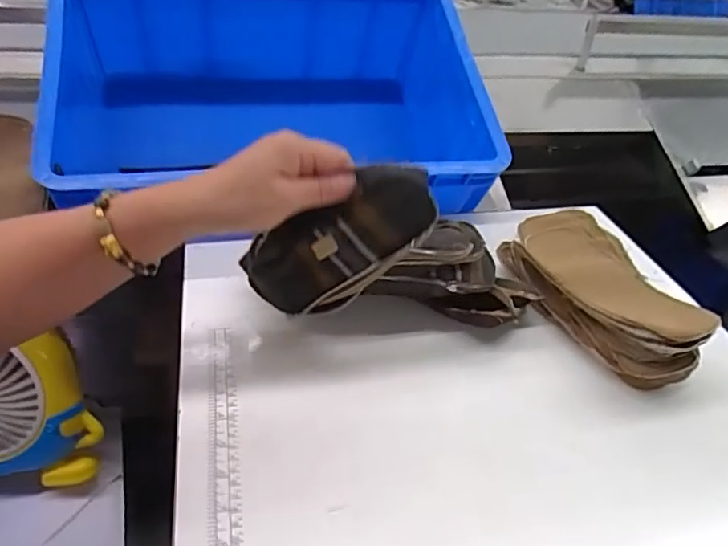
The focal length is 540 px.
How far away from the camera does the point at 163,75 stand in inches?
32.02

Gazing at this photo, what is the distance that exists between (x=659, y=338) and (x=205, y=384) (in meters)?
0.368

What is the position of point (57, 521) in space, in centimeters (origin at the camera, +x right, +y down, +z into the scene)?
(-39.8, 32.2, 68.9)

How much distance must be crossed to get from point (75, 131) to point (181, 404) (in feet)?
1.722

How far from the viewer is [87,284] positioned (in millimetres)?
382

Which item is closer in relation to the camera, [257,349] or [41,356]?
[257,349]

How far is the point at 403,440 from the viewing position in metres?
0.421

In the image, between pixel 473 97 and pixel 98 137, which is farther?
pixel 98 137

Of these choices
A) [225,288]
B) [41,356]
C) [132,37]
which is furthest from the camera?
[132,37]

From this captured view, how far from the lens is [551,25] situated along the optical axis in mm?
1098

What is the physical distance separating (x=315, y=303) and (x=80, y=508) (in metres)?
0.493

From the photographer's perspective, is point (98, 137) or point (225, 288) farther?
point (98, 137)

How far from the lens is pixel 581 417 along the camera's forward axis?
46.1 centimetres

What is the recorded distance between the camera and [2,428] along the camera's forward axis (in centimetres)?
65.0

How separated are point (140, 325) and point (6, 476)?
328 mm

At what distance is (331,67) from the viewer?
34.50 inches

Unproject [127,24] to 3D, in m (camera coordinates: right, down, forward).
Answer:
(-0.327, -0.343, 0.737)

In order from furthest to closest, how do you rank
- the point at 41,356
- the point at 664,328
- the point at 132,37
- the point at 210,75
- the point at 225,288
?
1. the point at 210,75
2. the point at 132,37
3. the point at 41,356
4. the point at 225,288
5. the point at 664,328

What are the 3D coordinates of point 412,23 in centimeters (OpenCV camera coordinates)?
(7.3, -37.3, 81.2)

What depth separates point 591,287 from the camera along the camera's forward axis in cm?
51.0

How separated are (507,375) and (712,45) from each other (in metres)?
1.000

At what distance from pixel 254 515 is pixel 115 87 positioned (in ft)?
2.249

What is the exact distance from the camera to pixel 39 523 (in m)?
0.686
